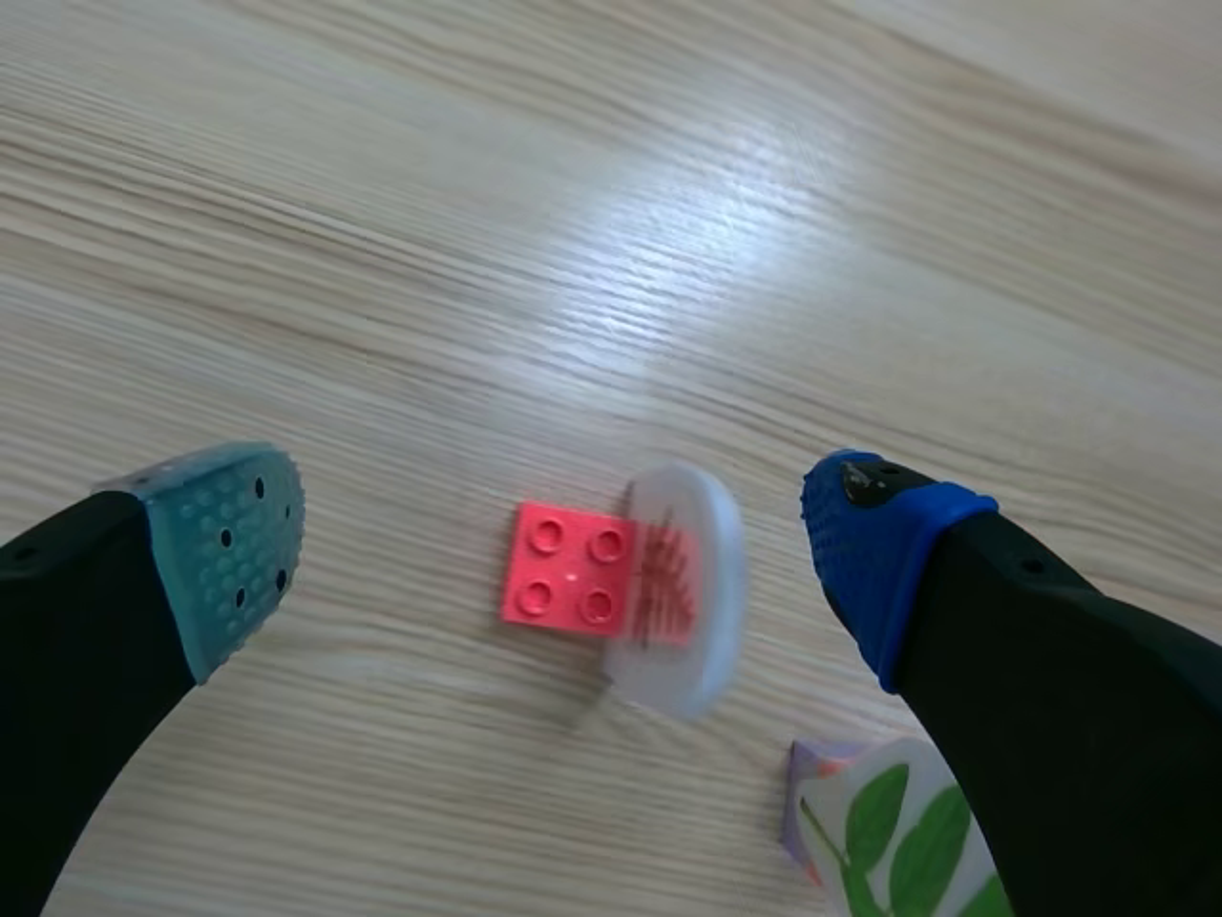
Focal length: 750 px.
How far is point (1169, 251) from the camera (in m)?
0.30
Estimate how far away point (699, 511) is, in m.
0.16
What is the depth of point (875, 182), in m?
0.27
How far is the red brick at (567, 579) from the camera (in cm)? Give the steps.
Physical size ≈ 3.4 cm
Endpoints: (560, 631), (577, 510)
Apparent size = √((577 − 560)² + (631 − 510)²) = 122 px
Distance from the camera = focal length × physical size / apparent size = 750 × 3.4 / 122 = 20.9 cm
